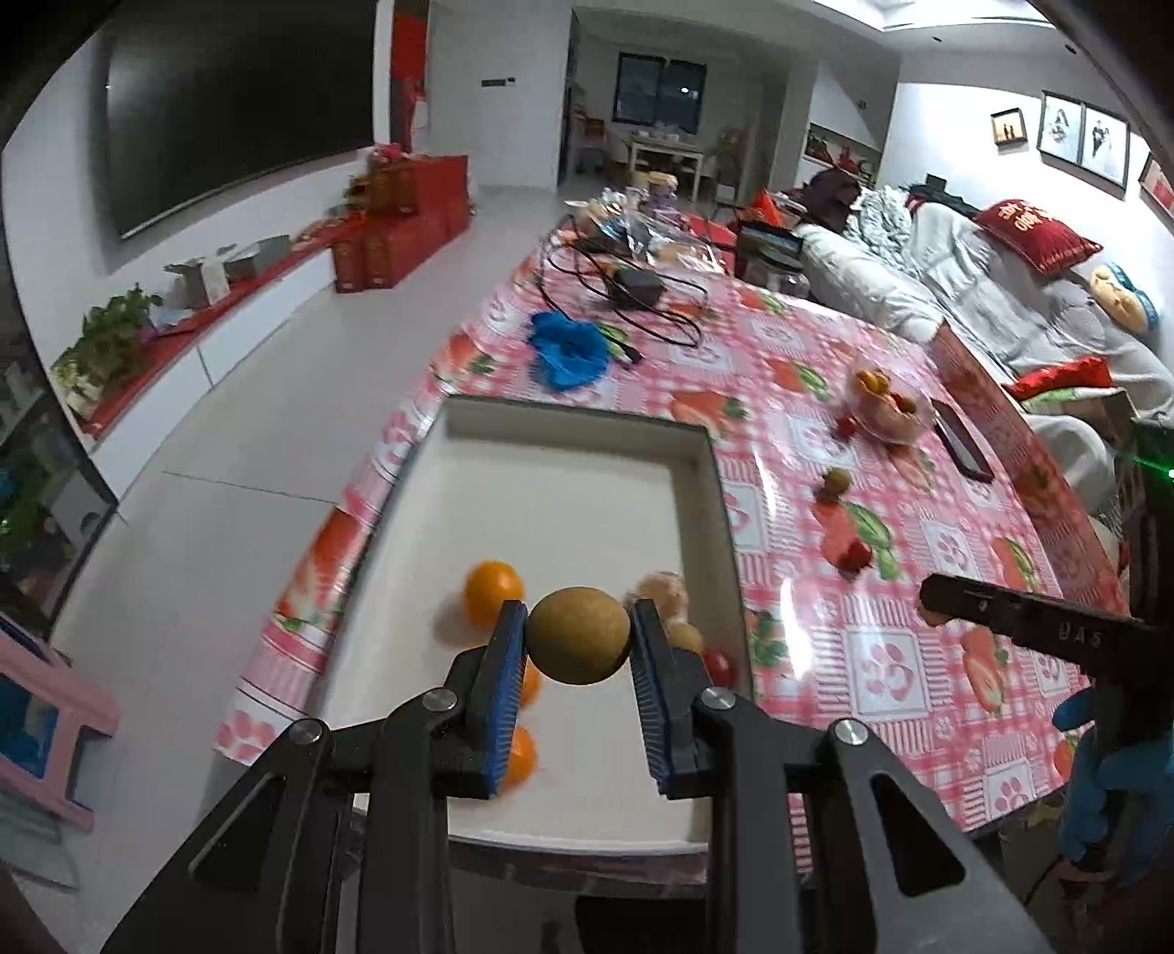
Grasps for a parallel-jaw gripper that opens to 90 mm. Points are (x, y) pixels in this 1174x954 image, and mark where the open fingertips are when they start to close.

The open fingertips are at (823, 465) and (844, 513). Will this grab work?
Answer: Yes

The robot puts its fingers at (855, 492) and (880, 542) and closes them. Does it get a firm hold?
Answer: No

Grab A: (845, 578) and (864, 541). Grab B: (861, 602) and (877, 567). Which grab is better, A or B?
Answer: A

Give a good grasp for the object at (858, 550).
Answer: [[828, 539], [883, 574]]

